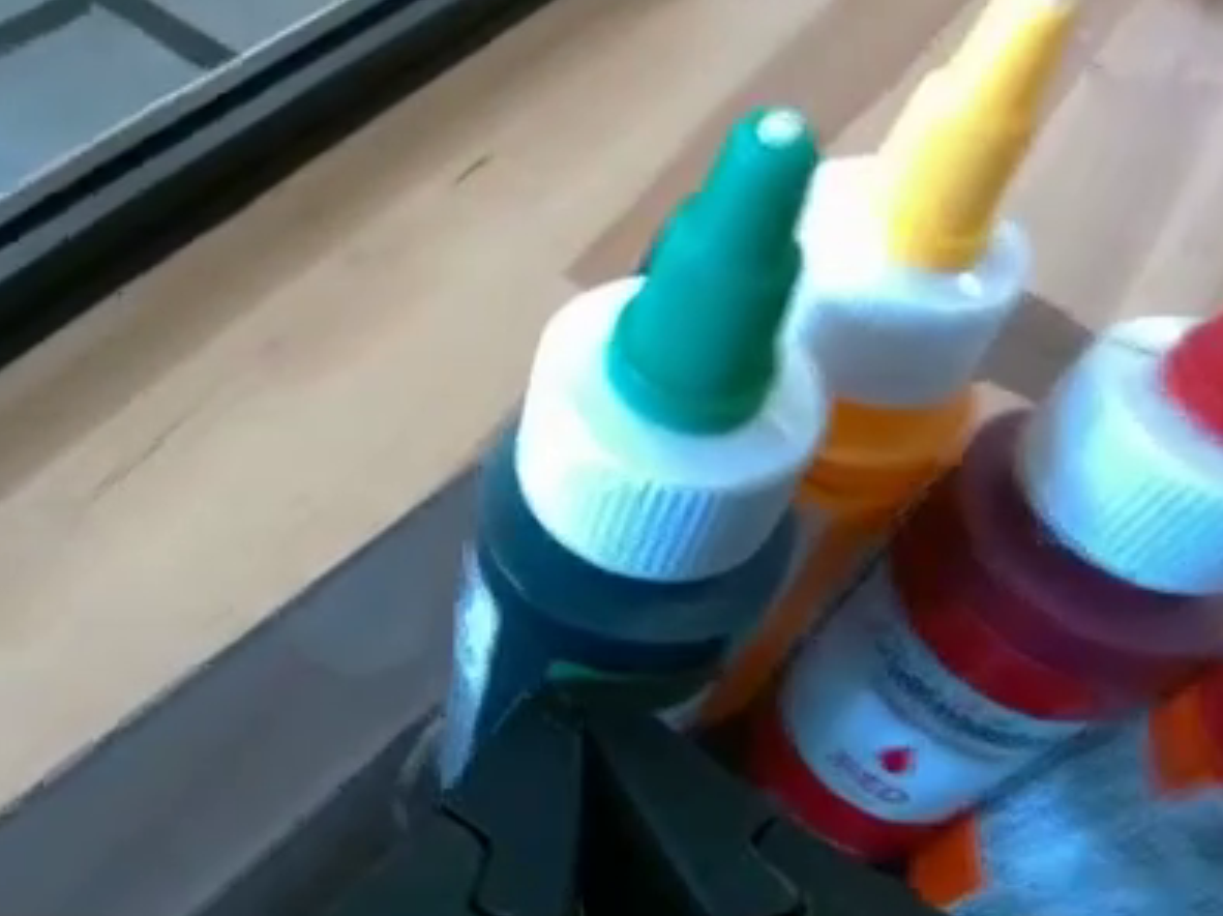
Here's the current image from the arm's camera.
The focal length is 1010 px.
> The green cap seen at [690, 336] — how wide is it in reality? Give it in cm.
Around 1.2 cm, I'd say.
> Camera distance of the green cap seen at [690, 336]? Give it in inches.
Depth: 3.3 in.
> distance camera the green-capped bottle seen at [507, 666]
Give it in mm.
About 113 mm.
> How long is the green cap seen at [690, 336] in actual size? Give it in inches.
It comes to about 1.0 in.
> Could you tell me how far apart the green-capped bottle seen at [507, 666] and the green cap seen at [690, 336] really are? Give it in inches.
It comes to 1.8 in.
